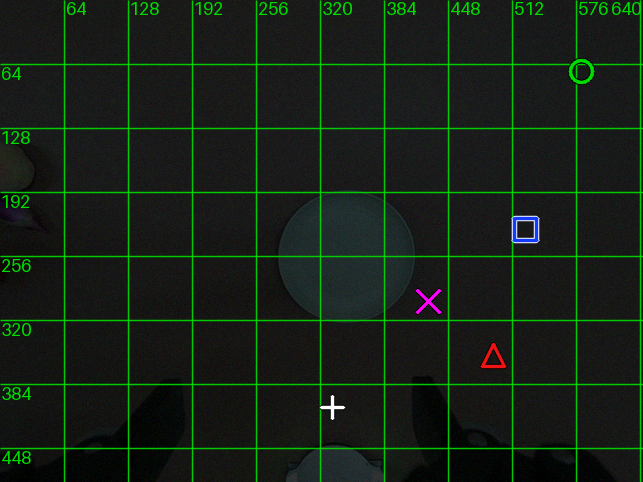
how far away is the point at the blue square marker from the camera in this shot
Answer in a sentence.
It's roughly 64.9 cm from the lens.
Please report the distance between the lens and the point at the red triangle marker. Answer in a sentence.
It's about 69.6 cm away.
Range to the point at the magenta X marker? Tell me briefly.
Approximately 67.9 cm.
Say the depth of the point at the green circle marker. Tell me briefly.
Around 59.8 cm.
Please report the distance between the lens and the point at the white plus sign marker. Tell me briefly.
Somewhere near 72.5 cm.
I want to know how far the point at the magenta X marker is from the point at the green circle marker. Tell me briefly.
About 43.6 cm, straight-line.
